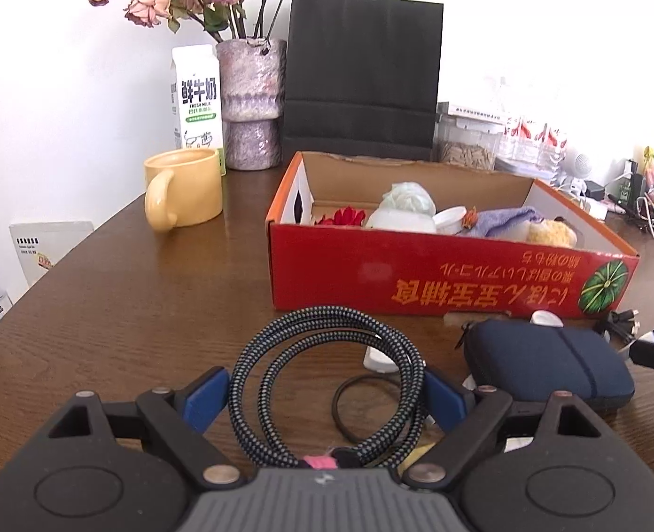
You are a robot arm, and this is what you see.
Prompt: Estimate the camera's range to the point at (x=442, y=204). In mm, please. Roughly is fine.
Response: around 436 mm

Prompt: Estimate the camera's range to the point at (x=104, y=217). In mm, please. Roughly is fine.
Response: around 773 mm

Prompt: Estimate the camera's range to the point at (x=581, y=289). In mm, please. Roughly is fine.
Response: around 238 mm

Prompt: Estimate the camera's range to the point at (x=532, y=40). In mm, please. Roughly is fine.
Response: around 518 mm

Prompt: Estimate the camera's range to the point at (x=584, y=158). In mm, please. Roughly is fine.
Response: around 565 mm

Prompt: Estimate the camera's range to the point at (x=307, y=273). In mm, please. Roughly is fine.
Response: around 235 mm

